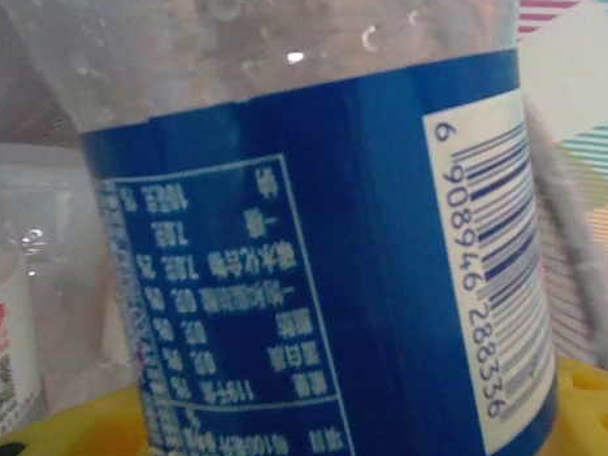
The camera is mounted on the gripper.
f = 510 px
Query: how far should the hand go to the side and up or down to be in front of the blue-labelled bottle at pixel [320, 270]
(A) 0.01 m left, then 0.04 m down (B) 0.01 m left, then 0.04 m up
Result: B
